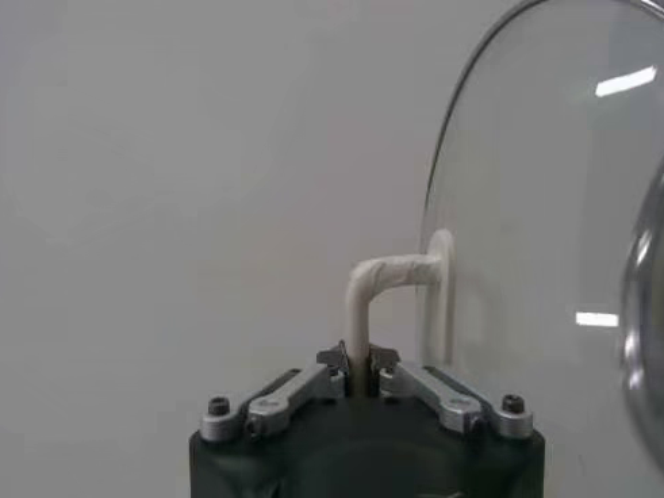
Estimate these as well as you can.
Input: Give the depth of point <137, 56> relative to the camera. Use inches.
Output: 20.4 inches.
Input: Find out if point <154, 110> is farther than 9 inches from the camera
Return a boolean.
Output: True
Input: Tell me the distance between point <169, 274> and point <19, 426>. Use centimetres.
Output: 26.5 centimetres.
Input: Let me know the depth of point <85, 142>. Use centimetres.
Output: 52.2 centimetres.
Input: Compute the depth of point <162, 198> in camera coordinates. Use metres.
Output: 0.515 metres.
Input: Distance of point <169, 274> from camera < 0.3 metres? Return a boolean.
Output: False
